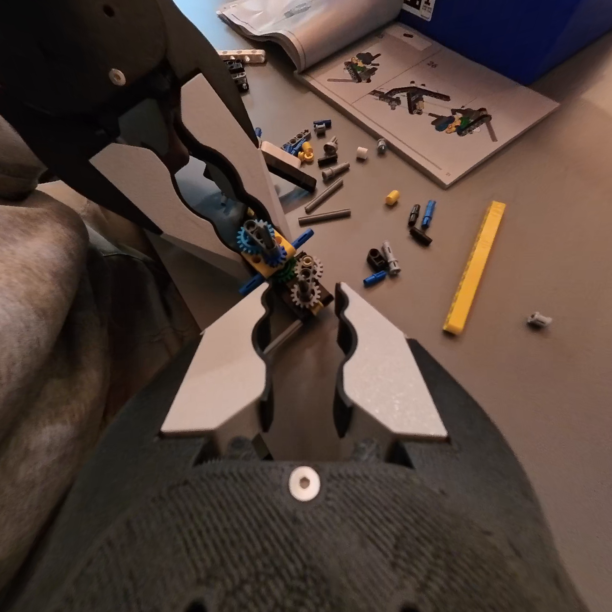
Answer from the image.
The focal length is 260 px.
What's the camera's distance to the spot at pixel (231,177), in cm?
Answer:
14.9cm.
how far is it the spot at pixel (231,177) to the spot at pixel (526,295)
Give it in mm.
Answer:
192mm.
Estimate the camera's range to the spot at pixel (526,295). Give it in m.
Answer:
0.159m.
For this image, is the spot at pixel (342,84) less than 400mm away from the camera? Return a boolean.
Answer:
True
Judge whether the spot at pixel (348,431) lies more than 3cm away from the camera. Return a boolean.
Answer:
True
